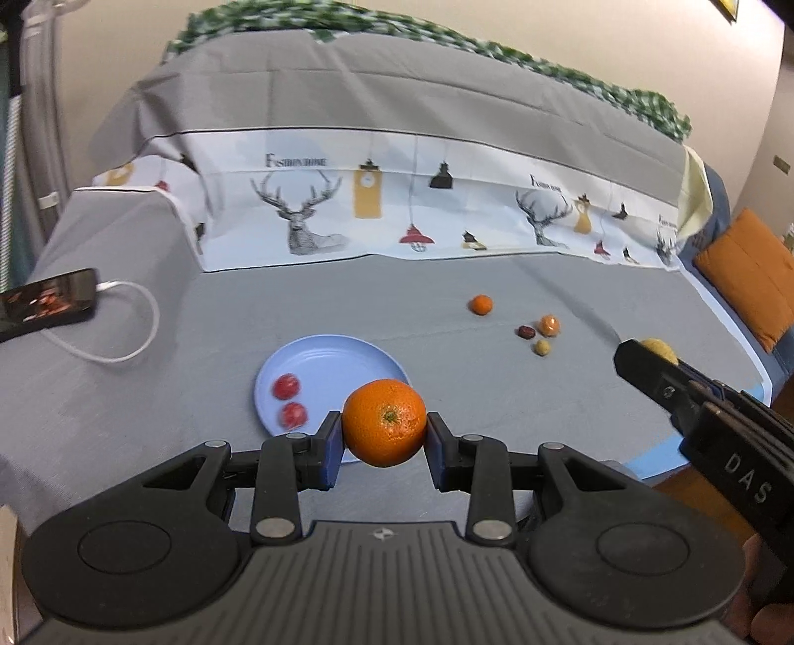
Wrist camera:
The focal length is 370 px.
Could you tell me the width of the orange at 384,417?

1.2 inches

How far from the camera would you say the grey cloth at 260,79 is?

22.9 inches

